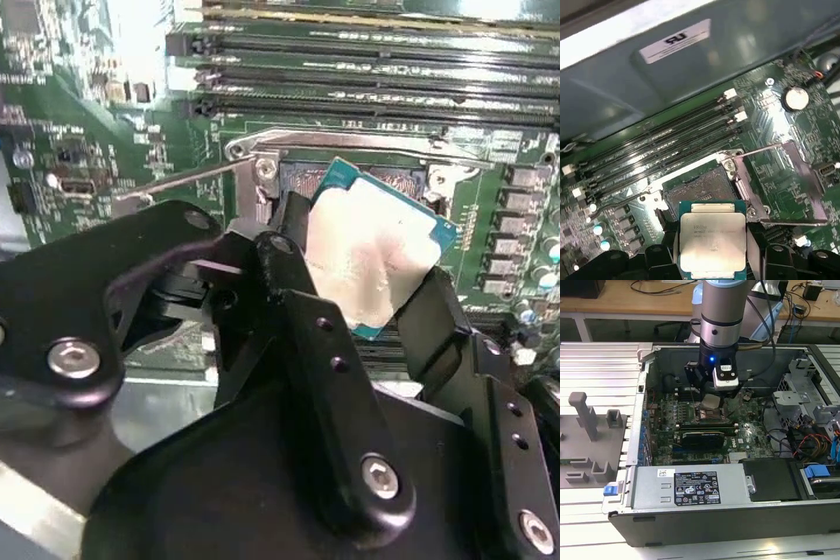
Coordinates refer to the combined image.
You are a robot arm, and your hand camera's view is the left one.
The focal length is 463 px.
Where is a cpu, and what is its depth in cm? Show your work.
Position in the image: (378, 253)
Edge pixels: (308, 218), (417, 287)
Size in pixels = sqrt((417 - 308)**2 + (287 - 218)**2) = 129 px
Real size ~ 4.2 cm
Distance from the camera = focal length * real size / size in pixels = 463 * 4.2 / 129 = 15.1 cm
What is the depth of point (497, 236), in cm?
20.2
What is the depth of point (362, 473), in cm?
6.1
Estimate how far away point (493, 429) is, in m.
0.085
